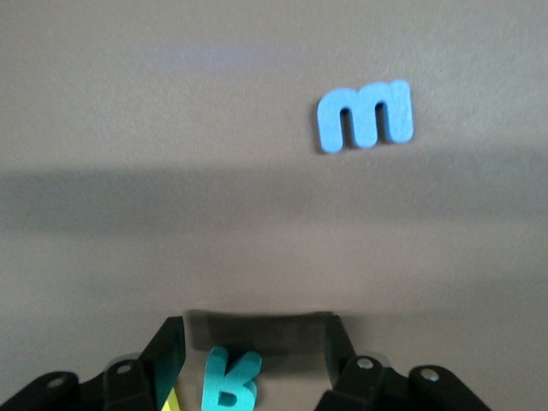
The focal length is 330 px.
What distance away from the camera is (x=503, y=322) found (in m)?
0.150

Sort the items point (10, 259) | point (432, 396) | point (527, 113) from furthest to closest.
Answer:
point (10, 259) > point (527, 113) > point (432, 396)

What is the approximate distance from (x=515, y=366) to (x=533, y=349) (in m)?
0.011

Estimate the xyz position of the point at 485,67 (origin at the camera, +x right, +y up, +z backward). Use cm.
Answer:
(8.4, 5.6, -13.1)

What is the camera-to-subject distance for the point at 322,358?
0.519 feet

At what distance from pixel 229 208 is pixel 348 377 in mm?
82

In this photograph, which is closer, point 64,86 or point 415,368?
point 415,368

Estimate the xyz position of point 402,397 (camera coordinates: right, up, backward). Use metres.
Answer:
(0.039, -0.059, -0.101)

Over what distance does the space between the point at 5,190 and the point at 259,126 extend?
123 mm

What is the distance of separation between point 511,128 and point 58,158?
0.196m

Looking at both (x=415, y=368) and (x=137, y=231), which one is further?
(x=137, y=231)

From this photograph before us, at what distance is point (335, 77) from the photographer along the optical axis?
0.445ft

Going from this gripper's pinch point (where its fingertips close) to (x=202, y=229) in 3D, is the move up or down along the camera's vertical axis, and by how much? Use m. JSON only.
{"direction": "up", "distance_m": 0.049}

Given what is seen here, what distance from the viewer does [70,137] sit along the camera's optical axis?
14.7 cm

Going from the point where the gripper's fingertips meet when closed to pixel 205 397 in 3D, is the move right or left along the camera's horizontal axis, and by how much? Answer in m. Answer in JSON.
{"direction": "left", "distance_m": 0.023}

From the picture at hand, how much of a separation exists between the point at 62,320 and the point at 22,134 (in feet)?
0.299

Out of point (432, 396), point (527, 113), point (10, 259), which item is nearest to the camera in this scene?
point (432, 396)

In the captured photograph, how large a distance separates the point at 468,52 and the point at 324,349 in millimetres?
143

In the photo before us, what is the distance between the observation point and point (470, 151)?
0.137 metres

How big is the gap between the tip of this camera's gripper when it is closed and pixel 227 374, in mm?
24

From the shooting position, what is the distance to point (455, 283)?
0.148 m

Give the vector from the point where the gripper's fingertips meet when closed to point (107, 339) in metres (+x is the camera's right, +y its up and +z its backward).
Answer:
(-0.073, -0.006, 0.000)

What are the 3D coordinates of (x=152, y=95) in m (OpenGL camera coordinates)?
(-0.053, 0.048, -0.141)

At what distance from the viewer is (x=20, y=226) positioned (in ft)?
0.513

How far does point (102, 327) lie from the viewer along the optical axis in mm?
163

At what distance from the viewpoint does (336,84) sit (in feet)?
0.446

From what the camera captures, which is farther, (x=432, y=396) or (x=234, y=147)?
(x=234, y=147)
